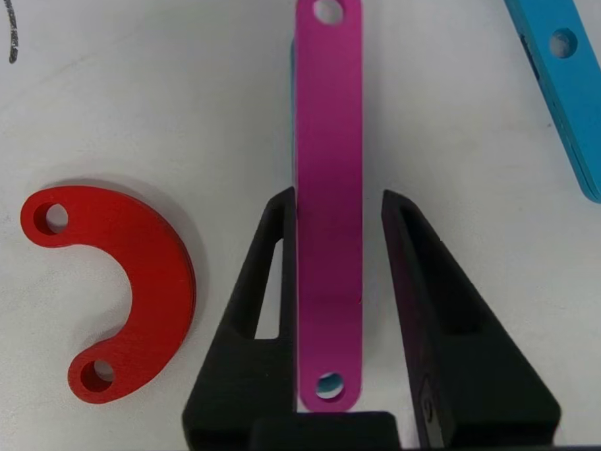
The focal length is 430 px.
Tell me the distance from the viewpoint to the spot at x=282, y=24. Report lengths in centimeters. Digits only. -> 14.1
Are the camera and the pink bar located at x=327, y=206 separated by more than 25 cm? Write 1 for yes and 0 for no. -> 0
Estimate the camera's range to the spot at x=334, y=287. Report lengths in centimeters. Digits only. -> 12.5
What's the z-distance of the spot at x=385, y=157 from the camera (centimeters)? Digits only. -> 14.5
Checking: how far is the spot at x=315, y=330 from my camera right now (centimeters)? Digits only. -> 12.6
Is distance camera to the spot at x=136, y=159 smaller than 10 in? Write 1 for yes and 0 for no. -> 1
